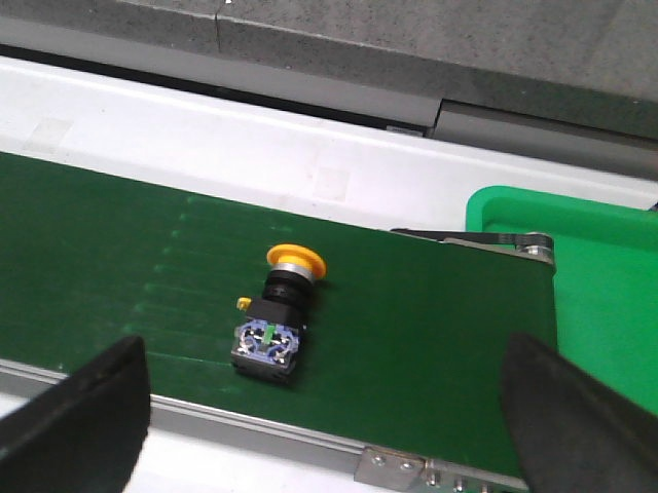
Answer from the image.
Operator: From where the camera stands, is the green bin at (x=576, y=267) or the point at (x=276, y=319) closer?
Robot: the point at (x=276, y=319)
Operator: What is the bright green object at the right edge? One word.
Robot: Bin
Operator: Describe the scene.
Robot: A black object with a round orange top lies on a flat dark green surface with a metal edge. A bright green container sits at the right, and a grey speckled surface runs along the top. Two blurry dark gripper fingers show at the bottom.
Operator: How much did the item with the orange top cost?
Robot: The photo doesn't show its price, so I can't tell.
